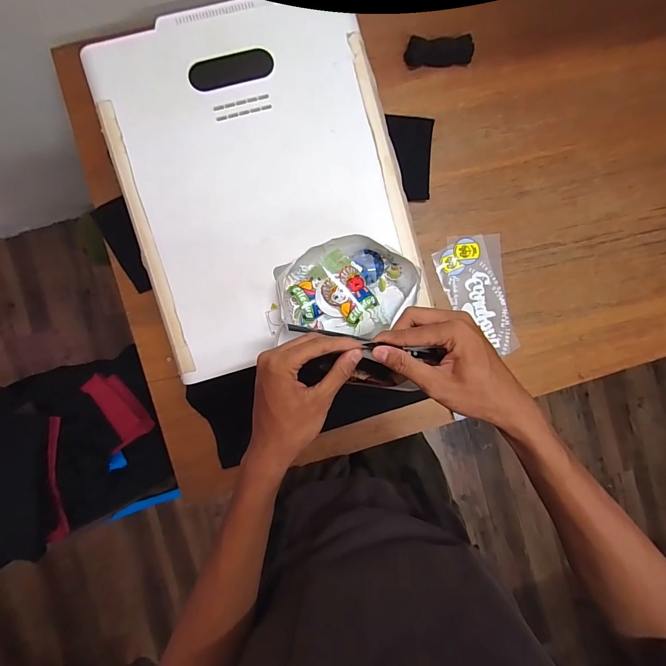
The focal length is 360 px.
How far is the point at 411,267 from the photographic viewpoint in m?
0.510

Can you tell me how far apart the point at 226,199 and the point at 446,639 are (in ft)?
1.807

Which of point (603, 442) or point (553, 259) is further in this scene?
point (603, 442)

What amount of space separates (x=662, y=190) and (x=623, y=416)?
48.00 inches

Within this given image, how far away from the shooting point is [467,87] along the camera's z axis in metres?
0.724

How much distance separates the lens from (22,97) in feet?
4.071

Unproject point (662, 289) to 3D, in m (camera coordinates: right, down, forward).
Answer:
(0.700, -0.093, 0.765)

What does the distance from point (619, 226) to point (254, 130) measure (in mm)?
747

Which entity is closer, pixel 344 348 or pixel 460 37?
pixel 344 348

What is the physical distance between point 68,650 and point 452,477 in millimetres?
1769

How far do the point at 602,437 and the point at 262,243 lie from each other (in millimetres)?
1767

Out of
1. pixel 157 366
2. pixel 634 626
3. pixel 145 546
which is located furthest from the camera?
pixel 145 546

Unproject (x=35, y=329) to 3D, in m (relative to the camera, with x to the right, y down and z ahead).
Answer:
(-1.168, -0.014, 1.411)

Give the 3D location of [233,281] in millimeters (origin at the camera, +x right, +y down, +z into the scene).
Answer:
(-147, -76, 532)

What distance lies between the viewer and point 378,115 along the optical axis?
1.805 ft

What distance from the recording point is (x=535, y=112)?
2.400ft

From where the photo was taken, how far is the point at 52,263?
143.5 centimetres

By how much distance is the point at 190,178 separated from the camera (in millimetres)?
523

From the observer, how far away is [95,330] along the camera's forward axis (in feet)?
4.805

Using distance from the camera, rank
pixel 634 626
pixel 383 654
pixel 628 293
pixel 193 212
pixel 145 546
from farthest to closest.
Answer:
pixel 145 546 > pixel 628 293 > pixel 193 212 > pixel 634 626 > pixel 383 654

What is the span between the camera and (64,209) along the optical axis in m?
1.553

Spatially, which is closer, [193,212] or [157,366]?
[193,212]

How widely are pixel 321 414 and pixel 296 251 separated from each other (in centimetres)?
28.9
